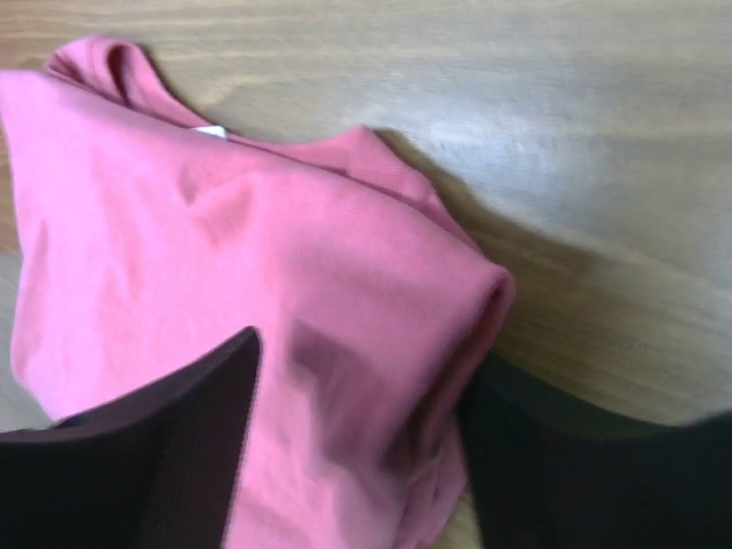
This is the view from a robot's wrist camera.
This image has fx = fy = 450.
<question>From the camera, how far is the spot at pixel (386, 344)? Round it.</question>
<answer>The range from the camera to the spot at pixel (386, 344) is 13 centimetres.</answer>
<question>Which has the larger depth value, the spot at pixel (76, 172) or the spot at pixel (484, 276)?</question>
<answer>Of the spot at pixel (76, 172) and the spot at pixel (484, 276), the more distant from the viewpoint is the spot at pixel (76, 172).</answer>
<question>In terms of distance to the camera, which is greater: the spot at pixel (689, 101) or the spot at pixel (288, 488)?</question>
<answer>In this photo, of the spot at pixel (689, 101) and the spot at pixel (288, 488), the more distant one is the spot at pixel (288, 488).</answer>
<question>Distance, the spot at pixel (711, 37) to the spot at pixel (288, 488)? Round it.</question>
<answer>The actual distance between the spot at pixel (711, 37) and the spot at pixel (288, 488) is close to 19 centimetres.</answer>
